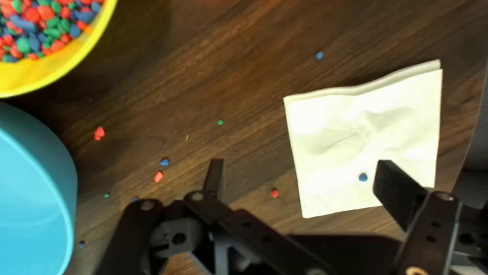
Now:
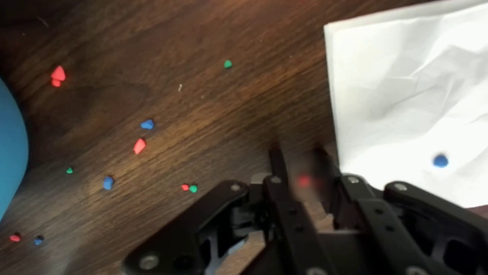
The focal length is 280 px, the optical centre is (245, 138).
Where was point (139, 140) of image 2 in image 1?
[158, 173]
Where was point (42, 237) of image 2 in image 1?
[83, 242]
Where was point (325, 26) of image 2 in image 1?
[284, 97]
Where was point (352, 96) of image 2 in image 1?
[304, 140]
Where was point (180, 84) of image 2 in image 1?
[187, 135]
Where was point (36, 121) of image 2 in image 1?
[81, 162]
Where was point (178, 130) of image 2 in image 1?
[186, 164]
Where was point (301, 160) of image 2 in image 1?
[272, 180]
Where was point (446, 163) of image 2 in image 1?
[366, 179]
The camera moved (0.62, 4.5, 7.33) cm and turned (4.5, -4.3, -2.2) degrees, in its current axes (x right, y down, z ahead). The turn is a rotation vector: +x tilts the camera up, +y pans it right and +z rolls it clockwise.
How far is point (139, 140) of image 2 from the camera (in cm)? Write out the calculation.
Same point in image 1: (158, 173)
Lens distortion: small
Corrected for the turn = (158, 173) rotated by (-4.5, 4.3, 2.2) degrees = (178, 192)
Parallax in y = 192 − 140 = 52 px
Pixels from centre = 192 − 138 = 54 px
Depth = (focal length × move down − pixels from centre × move ahead) / parallax = (280 × 4.5 − 54 × 7.33) / 52 = (1260 − 395.82) / 52 = 864.18 / 52 = 16.6 cm
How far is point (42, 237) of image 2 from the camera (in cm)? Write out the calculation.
Same point in image 1: (83, 242)
Lens distortion: small
Corrected for the turn = (83, 242) rotated by (-4.5, 4.3, 2.2) degrees = (101, 257)
Parallax in x = 101 − 42 = 59 px
Pixels from centre = 101 − 245 = -144 px
Depth = (focal length × move right − pixels from centre × move ahead) / parallax = (280 × 0.62 − (-144) × 7.33) / 59 = (173.6 − (-1055.52)) / 59 = 1229.12 / 59 = 20.8 cm
